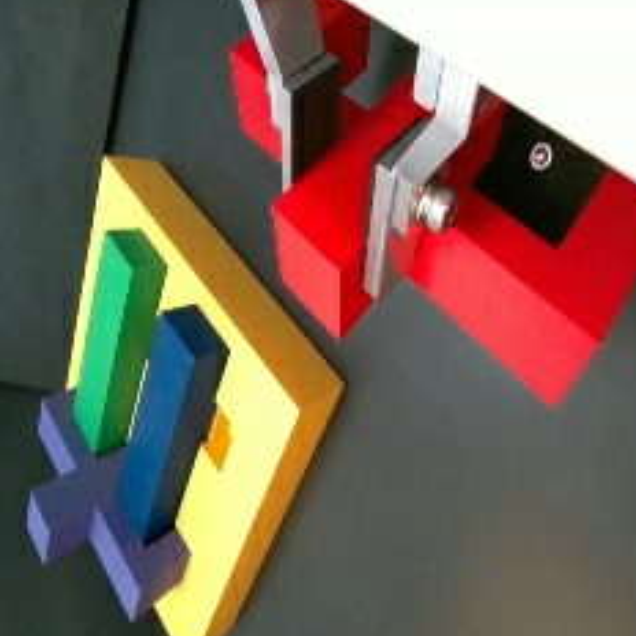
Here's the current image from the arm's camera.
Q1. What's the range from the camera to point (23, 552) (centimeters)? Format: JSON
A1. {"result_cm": 42.8}

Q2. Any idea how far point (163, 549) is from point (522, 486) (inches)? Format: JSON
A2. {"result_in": 10.1}

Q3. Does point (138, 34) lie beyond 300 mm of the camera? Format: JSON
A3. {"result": true}

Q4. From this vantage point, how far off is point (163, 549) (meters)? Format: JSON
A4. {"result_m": 0.325}

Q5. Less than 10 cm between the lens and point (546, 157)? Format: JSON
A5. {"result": false}

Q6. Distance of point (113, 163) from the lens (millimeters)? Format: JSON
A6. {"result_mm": 338}

